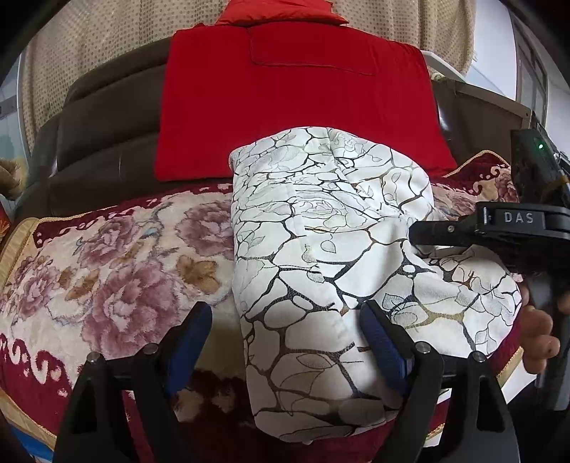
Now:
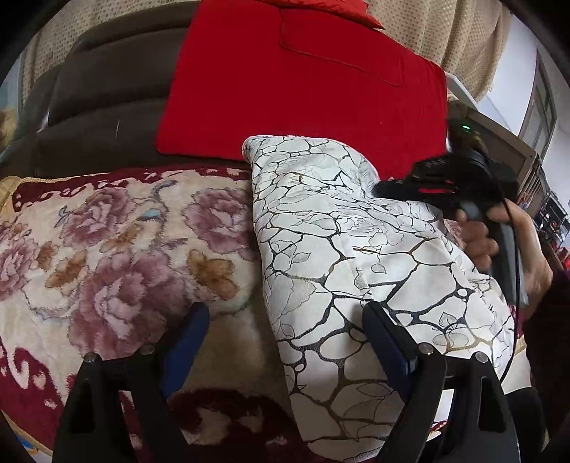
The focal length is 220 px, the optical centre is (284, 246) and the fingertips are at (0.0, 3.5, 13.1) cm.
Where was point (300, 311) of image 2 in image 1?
[251, 286]
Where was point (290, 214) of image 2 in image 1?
[255, 207]
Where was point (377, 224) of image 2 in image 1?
[337, 208]
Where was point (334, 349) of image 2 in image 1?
[276, 317]
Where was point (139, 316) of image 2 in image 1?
[135, 311]
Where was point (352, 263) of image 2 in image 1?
[302, 240]
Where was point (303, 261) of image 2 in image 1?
[258, 244]
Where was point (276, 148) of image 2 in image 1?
[249, 154]
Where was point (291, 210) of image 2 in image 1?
[255, 204]
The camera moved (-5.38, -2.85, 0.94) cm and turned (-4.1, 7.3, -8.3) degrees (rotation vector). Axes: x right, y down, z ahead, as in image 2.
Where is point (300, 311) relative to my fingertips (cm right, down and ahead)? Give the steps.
Match in image 1: (251, 286)
Lens distortion: small
With the camera's turn undone = (251, 286) rotated by (4.1, -7.3, 8.3) degrees = (218, 264)
Shift in x = 218 - 300 = -82 px
Pixels from centre = 218 - 284 = -66 px
Depth = (focal length · move right - pixels from centre · move ahead) / shift = (220 · (-5.38) - (-66) · 0.94) / (-82) = (-1183.6 - (-62.04)) / (-82) = -1121.56 / (-82) = 13.7 cm
Right of the camera ≈ 1.0 cm
Down from the camera ≈ 4.2 cm
From the fingertips = (right, down, depth) - fingertips = (1.0, 4.2, 13.7) - (0.0, 3.5, 13.1) = (1.0, 0.7, 0.6) cm
Is that point where the fingertips would close? yes
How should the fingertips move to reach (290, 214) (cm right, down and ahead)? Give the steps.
Match in image 1: (255, 207)
Lens distortion: small
With the camera's turn undone = (255, 207) rotated by (4.1, -7.3, 8.3) degrees = (233, 183)
Shift in x = 233 - 290 = -57 px
Pixels from centre = 233 - 284 = -51 px
Depth = (focal length · move right - pixels from centre · move ahead) / shift = (220 · (-5.38) - (-51) · 0.94) / (-57) = (-1183.6 - (-47.94)) / (-57) = -1135.66 / (-57) = 19.9 cm
Right of the camera = (x - centre x) · depth / focal length = (290 - 284) · 19.9 / 220 = 0.5 cm
Down from the camera = (y - centre y) · depth / focal length = (214 - 246) · 19.9 / 220 = -2.9 cm
From the fingertips = (right, down, depth) - fingertips = (0.5, -2.9, 19.9) - (0.0, 3.5, 13.1) = (0.5, -6.4, 6.8) cm
Is that point where the fingertips would close? no
